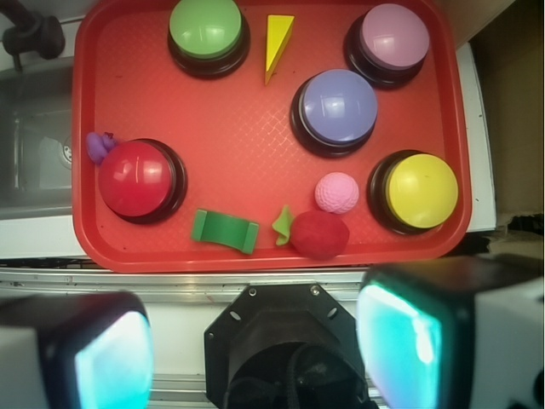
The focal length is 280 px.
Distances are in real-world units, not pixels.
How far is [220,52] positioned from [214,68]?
0.019 m

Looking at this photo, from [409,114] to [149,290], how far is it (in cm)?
33.1

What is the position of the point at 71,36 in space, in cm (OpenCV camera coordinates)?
(-21.5, -19.8, 29.7)

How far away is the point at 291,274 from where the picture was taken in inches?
10.96

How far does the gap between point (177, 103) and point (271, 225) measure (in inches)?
6.35

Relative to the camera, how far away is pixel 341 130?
259mm

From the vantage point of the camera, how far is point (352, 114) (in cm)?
25.8

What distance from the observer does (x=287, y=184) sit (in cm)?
29.1

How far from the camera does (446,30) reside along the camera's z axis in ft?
0.940

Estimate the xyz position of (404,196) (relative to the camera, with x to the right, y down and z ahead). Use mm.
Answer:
(136, -11, 258)

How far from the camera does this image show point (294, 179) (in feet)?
0.955

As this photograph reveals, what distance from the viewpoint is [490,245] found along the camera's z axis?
0.307m

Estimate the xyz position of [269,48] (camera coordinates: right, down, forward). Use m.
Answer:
(0.010, -0.154, 0.264)

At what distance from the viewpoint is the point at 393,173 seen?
0.853 ft

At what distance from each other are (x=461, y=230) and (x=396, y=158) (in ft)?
0.331

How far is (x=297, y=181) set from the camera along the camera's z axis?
291 mm

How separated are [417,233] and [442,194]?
0.045m

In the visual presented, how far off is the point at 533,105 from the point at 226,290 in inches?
14.60

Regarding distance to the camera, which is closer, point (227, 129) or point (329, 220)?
point (329, 220)
